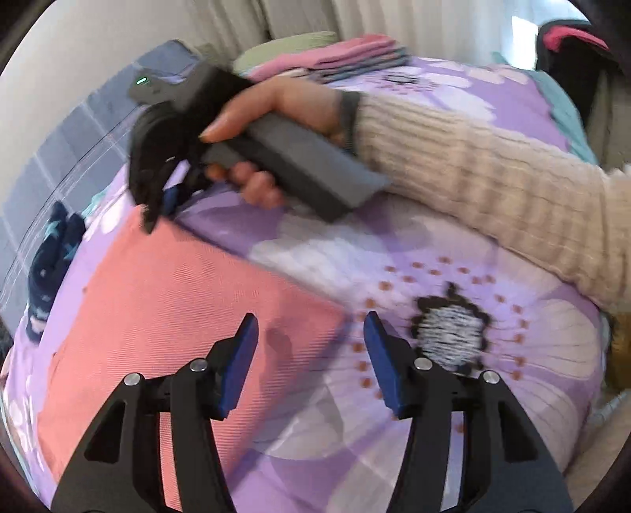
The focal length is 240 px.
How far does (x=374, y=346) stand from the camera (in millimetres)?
96

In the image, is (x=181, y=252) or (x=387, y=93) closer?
(x=181, y=252)

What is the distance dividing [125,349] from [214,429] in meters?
0.106

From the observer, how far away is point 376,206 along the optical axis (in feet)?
0.520

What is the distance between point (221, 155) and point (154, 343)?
13.7 cm

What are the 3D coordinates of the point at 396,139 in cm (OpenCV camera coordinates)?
(4.7, -6.6, 12.0)

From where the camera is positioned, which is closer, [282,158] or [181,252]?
[282,158]

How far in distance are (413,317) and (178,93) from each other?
18.7cm

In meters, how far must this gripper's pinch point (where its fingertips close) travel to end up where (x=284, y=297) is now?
0.020

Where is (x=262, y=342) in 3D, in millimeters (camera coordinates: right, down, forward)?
(-28, 46, 124)

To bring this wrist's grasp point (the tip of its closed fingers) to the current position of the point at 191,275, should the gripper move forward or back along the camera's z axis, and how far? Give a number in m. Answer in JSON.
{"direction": "forward", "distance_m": 0.027}

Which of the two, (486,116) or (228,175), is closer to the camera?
(228,175)

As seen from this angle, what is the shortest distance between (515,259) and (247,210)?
0.637ft

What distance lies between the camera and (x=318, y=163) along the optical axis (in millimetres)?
121

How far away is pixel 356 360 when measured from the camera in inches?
4.38

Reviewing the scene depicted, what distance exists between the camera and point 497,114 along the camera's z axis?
0.600 ft

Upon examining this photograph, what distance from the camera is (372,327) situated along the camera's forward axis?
0.102 meters

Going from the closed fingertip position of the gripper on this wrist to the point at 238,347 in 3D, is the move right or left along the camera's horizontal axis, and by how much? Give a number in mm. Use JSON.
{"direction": "left", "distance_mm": 30}

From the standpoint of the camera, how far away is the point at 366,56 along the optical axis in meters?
0.275

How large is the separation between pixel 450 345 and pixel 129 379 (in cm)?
13.8

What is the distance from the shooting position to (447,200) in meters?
0.126

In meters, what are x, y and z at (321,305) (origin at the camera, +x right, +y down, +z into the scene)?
(0.004, 0.026, 0.128)

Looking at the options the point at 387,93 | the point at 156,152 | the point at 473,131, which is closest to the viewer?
the point at 473,131

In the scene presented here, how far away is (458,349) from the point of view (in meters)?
0.098

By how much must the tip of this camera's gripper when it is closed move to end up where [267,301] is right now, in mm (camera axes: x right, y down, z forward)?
(-26, -9, 5)

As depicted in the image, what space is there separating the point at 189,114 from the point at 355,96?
100 mm

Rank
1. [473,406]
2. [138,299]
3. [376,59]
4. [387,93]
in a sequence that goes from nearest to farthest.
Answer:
1. [473,406]
2. [138,299]
3. [387,93]
4. [376,59]
